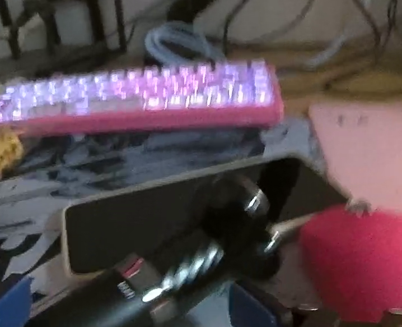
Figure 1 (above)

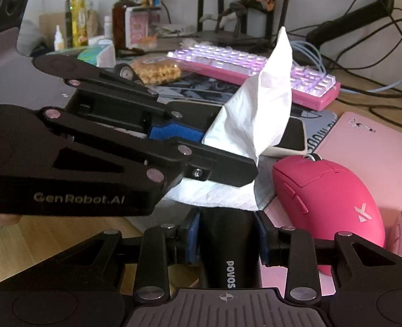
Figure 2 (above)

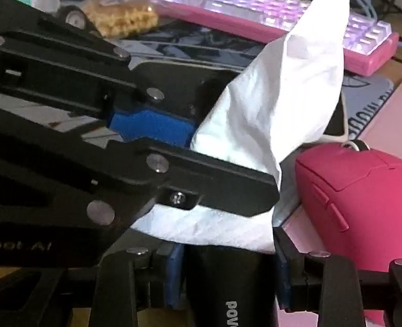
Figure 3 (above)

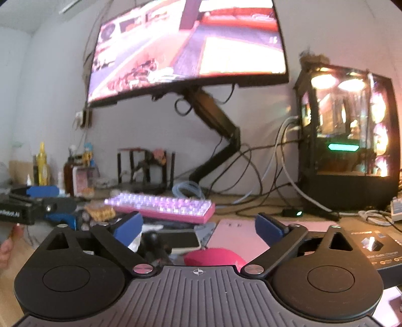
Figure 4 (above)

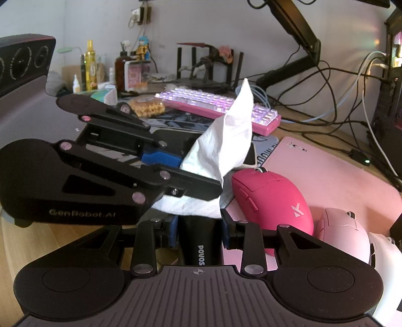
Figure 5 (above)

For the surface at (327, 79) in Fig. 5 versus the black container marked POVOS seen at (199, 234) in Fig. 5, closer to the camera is the black container marked POVOS seen at (199, 234) in Fig. 5.
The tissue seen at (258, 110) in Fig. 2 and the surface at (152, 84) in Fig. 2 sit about 29.9 cm from each other.
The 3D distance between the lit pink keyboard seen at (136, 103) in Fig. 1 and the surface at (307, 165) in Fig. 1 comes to 17.4 cm.
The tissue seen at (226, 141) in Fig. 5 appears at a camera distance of 12.0 cm.
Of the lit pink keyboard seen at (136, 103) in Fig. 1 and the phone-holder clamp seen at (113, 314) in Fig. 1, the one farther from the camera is the lit pink keyboard.
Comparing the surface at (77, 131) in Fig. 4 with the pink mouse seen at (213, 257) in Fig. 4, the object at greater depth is the surface at (77, 131) in Fig. 4.
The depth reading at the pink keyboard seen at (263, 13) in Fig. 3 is 38.9 cm.
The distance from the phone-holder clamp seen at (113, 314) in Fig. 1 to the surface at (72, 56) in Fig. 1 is 52.3 cm.
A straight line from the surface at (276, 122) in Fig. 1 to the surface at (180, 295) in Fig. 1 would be 23.4 cm long.
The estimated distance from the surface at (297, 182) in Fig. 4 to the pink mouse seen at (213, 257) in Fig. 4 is 49.9 cm.
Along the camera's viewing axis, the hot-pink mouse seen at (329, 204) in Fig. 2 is 14.2 cm out.
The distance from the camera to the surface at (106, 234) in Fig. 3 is 9.1 cm.
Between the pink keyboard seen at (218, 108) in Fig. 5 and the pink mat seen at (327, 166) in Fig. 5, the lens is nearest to the pink mat.
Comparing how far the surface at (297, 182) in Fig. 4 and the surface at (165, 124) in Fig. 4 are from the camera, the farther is the surface at (165, 124) in Fig. 4.
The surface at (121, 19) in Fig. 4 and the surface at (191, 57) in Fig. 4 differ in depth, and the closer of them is the surface at (191, 57) in Fig. 4.
